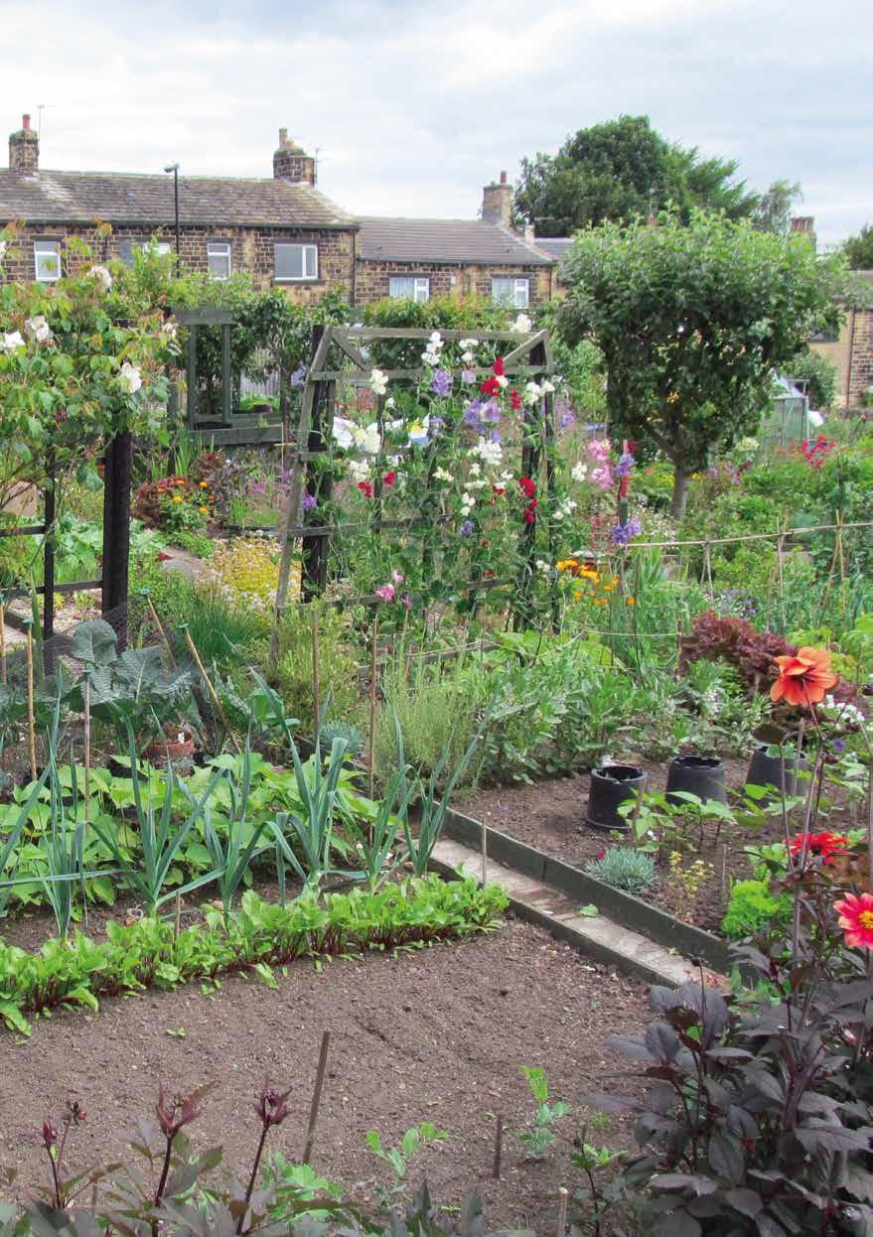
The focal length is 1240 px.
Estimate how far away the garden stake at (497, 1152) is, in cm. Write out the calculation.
Opposite edges: (500, 1116), (495, 1179)
True size ~ 12.5 cm
Size in the image = sqrt((500 - 495)**2 + (1179 - 1116)**2) = 63 px
Distance = focal length * true size / size in the image = 1240 * 12.5 / 63 = 246.0 cm
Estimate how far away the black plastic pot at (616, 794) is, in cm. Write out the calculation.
Opposite edges: (615, 763), (615, 830)
True size ~ 24.0 cm
Size in the image = 830 - 763 = 67 px
Distance = focal length * true size / size in the image = 1240 * 24.0 / 67 = 444.2 cm
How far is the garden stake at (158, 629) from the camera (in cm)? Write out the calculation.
Opposite edges: (146, 597), (174, 660)
True size ~ 28.6 cm
Size in the image = sqrt((174 - 146)**2 + (660 - 597)**2) = 69 px
Distance = focal length * true size / size in the image = 1240 * 28.6 / 69 = 514.0 cm
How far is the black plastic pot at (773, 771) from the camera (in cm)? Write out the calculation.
Opposite edges: (749, 763), (808, 779)
True size ~ 23.7 cm
Size in the image = sqrt((808 - 749)**2 + (779 - 763)**2) = 61 px
Distance = focal length * true size / size in the image = 1240 * 23.7 / 61 = 481.8 cm
